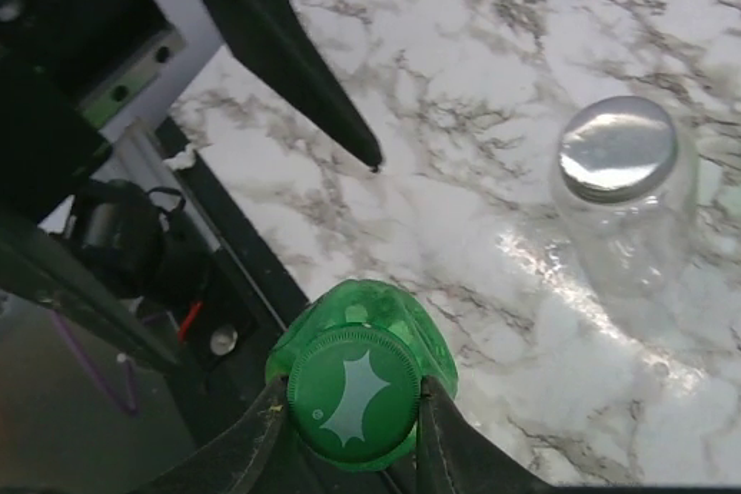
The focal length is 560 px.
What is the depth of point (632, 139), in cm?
26.0
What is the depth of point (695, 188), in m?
0.284
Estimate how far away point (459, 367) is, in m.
0.406
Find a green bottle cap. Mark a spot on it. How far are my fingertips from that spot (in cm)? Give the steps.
Where the fingertips would meet: at (361, 386), depth ≈ 14.9 cm
Green bottle cap: at (356, 380), depth ≈ 11.9 cm
Ahead = object depth - fingertip depth = 11.9 - 14.9 = -3.0 cm
Right of the fingertips ≈ 0.0 cm
Down from the fingertips ≈ -0.5 cm
Distance = √(ahead² + right² + down²) = √((-3.0)² + 0.0² + (-0.5)²) = 3.0 cm
